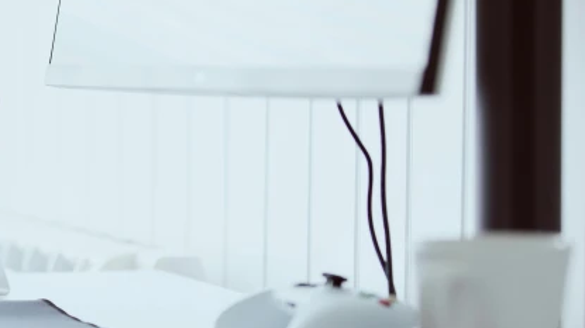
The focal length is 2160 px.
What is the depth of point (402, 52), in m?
1.322
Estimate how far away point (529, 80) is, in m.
1.331
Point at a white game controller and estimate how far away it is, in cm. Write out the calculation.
Position in the image: (320, 323)
Opposite edges: (217, 320), (416, 325)
Size in pixels = √((416 − 217)² + (325 − 320)²) = 199 px
Physical size ≈ 13.2 cm
Depth = focal length × physical size / size in pixels = 2160 × 13.2 / 199 = 143.3 cm
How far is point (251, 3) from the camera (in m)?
1.496
